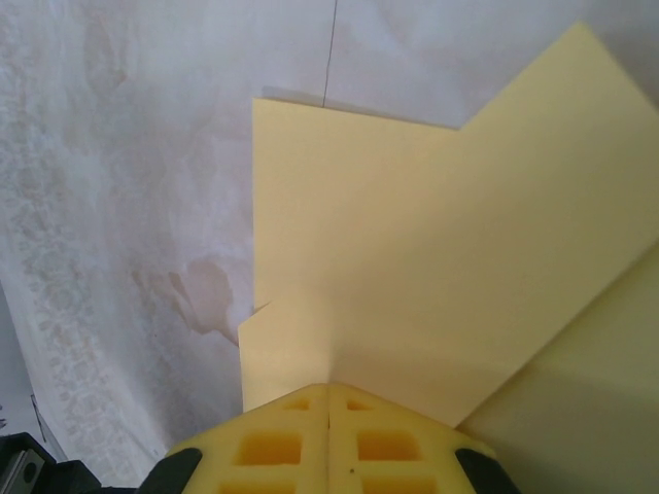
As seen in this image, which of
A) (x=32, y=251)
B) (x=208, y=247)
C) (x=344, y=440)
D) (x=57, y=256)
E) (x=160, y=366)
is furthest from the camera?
(x=32, y=251)

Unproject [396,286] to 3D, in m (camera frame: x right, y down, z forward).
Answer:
(0.012, 0.006, 0.074)

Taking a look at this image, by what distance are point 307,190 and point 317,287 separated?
21mm

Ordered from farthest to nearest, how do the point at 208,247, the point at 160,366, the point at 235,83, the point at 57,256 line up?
the point at 57,256
the point at 160,366
the point at 208,247
the point at 235,83

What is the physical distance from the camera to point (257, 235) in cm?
9.9

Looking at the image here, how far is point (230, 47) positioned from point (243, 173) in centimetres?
2.8

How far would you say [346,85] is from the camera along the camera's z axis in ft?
0.232

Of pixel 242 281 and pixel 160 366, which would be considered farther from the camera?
pixel 160 366

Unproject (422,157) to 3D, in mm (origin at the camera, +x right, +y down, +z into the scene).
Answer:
(15, -15, 64)

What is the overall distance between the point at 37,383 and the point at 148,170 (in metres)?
0.454

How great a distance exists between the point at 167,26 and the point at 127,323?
13.2 cm

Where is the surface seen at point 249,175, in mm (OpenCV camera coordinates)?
(-19, -18, 95)

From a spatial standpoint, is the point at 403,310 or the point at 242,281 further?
the point at 242,281

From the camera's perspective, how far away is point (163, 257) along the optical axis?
0.458 ft

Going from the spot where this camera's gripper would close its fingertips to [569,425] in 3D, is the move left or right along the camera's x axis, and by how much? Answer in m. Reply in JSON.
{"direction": "right", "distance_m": 0.034}

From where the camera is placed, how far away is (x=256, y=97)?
0.286 feet

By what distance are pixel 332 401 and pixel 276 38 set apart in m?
0.073

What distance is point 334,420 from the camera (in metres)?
0.073

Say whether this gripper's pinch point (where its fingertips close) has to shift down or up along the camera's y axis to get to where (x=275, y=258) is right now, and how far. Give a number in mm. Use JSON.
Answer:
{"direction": "up", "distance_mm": 34}

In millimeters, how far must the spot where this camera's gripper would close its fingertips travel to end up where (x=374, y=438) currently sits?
24

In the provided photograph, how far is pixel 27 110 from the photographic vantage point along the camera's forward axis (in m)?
0.216

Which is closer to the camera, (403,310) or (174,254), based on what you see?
(403,310)

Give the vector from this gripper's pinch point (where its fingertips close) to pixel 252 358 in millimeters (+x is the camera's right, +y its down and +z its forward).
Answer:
(-22, -5, 20)

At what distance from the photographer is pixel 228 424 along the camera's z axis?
7.2cm

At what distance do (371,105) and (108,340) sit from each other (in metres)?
0.203

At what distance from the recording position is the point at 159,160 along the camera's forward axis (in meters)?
0.125

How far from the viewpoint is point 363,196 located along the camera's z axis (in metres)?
0.074
